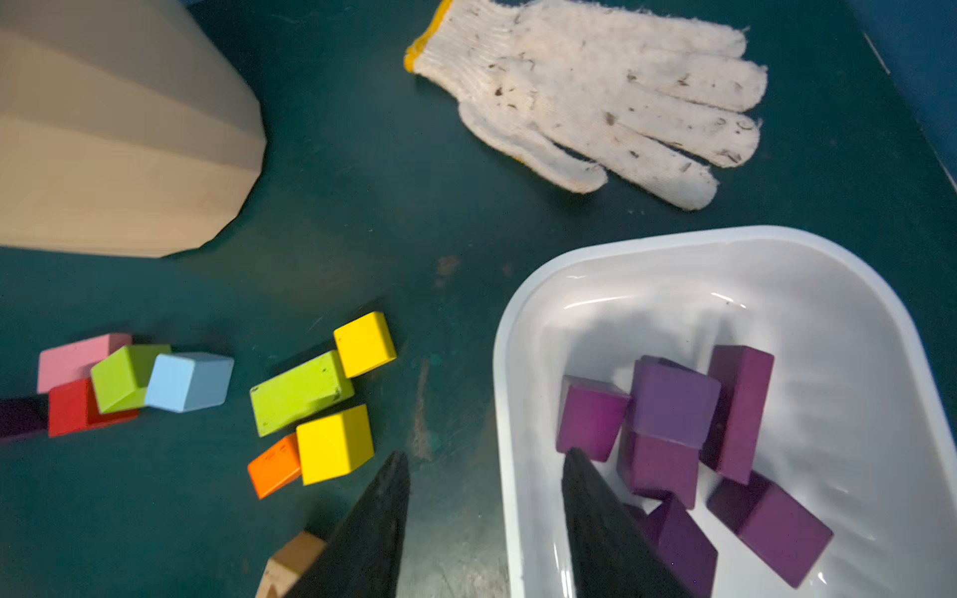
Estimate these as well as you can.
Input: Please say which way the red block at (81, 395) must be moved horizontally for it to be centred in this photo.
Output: Right
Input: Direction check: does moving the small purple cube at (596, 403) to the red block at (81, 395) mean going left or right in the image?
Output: Left
